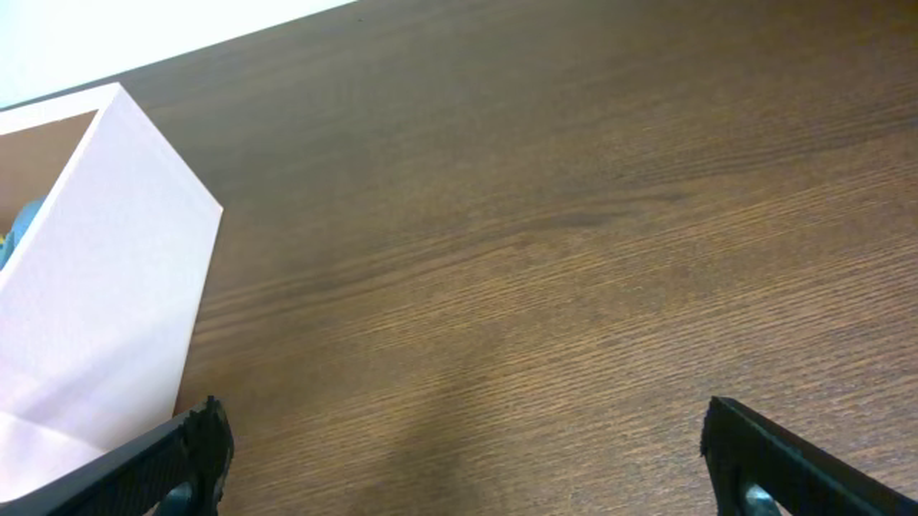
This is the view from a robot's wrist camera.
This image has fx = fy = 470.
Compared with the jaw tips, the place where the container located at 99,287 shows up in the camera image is higher.
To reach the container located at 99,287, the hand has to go left.
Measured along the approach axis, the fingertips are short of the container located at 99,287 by 11.5cm.
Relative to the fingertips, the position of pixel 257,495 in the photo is lower.
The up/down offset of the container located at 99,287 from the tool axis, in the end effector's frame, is 3.0cm down.
